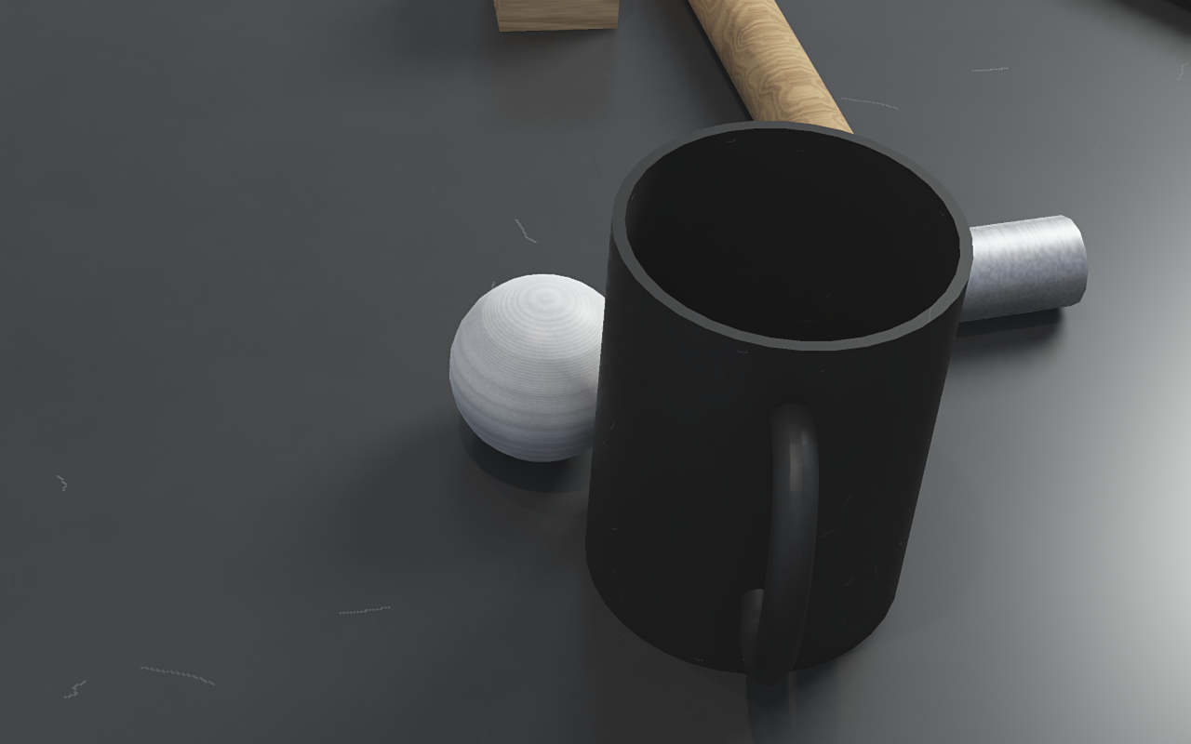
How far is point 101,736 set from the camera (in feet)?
1.665

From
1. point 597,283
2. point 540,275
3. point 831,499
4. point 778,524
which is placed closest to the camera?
point 778,524

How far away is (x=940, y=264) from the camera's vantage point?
50.7 centimetres

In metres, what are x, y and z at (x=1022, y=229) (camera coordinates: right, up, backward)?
(0.123, 0.041, -0.626)

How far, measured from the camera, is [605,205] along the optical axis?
66.5 cm

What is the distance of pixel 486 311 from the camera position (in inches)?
22.01

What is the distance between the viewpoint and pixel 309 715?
20.29 inches

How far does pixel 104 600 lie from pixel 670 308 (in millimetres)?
171

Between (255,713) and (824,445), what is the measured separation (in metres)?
0.151

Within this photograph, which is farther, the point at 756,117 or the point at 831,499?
the point at 756,117

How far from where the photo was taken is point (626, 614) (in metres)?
0.538

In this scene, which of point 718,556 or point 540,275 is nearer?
point 718,556

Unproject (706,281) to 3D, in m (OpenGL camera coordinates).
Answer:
(0.028, 0.023, -0.546)

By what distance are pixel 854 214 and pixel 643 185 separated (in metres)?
0.057

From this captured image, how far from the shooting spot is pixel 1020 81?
2.385 ft

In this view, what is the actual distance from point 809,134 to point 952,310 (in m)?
0.066

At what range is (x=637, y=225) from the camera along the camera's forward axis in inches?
20.10
